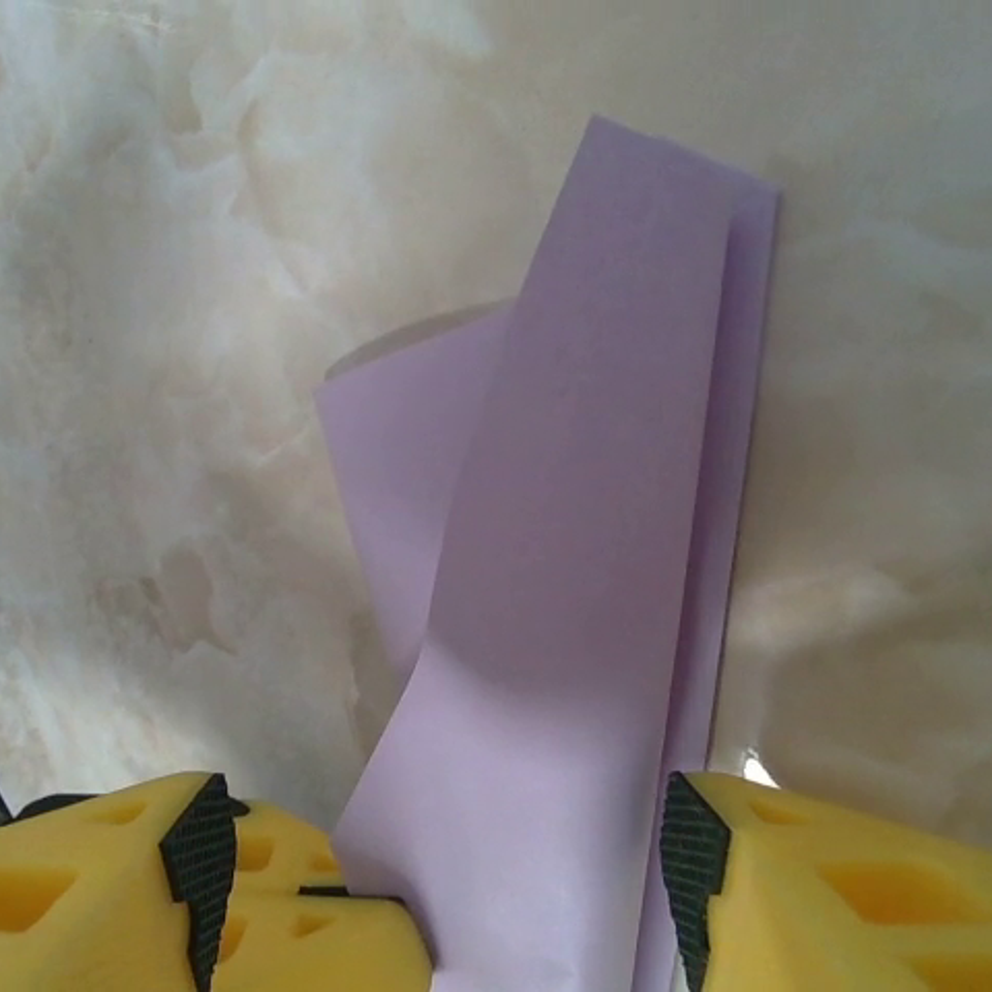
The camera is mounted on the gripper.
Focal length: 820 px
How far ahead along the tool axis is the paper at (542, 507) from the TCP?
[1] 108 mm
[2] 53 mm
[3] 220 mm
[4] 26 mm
4
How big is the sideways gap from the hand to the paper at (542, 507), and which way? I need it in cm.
1.2 cm right
